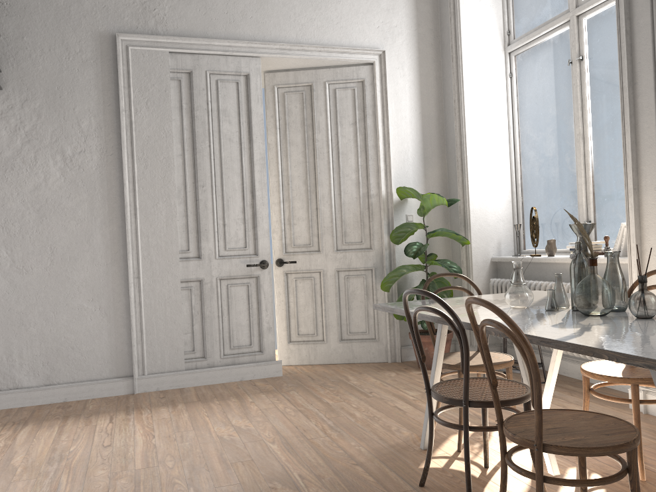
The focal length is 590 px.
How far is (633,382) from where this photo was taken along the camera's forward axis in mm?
2674

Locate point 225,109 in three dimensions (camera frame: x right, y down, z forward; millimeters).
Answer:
(-888, -1185, 5114)

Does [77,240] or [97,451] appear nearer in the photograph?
[97,451]

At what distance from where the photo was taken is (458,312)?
8.94 feet

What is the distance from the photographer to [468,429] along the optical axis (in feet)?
7.95

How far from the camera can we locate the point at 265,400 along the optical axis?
4359 millimetres

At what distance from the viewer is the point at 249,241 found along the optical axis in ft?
16.9

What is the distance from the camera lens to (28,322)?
455cm

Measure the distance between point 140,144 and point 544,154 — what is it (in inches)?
136

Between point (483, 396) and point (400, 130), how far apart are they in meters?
3.55

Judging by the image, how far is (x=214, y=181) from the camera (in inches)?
200

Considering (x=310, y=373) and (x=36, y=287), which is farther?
(x=310, y=373)

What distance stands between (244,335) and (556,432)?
3485 millimetres

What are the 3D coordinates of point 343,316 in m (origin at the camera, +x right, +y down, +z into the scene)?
(0.15, 0.67, 5.58)

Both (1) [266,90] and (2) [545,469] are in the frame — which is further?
(1) [266,90]

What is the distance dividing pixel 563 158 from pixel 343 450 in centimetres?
316

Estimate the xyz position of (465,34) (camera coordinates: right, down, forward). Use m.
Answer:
(1.26, -1.94, 5.42)

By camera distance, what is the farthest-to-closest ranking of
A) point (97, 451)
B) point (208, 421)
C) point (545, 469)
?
point (208, 421)
point (97, 451)
point (545, 469)

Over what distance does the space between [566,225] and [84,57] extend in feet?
13.7

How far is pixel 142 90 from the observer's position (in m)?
4.86

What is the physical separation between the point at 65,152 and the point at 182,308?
157 centimetres

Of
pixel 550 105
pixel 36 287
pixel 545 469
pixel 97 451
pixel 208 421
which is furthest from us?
pixel 550 105

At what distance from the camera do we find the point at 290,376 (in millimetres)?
5135
